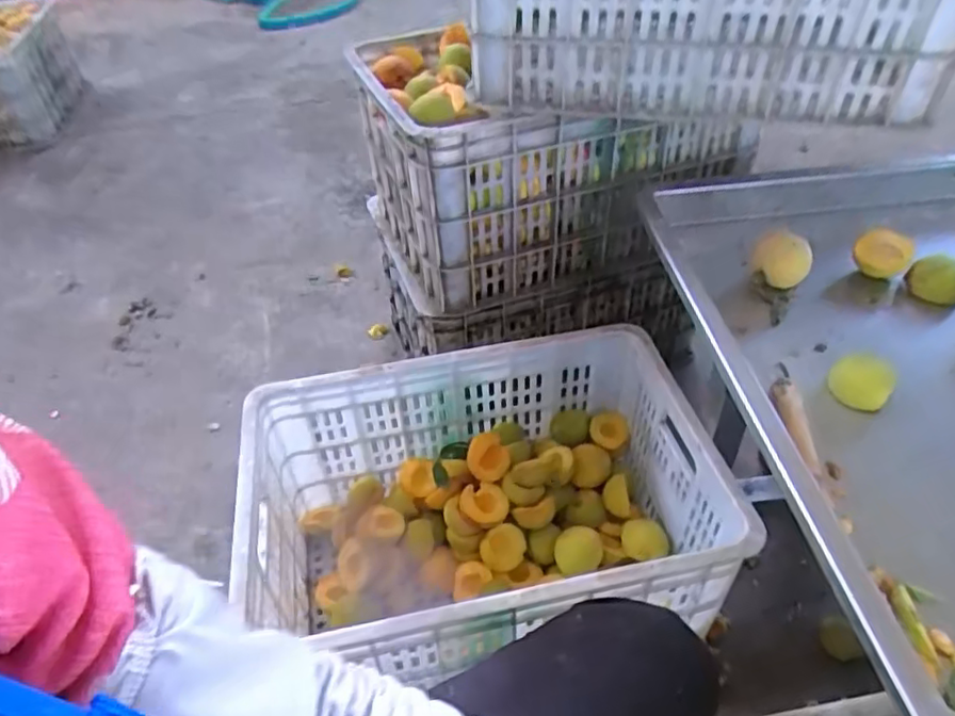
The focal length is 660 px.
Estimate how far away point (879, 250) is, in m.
0.736
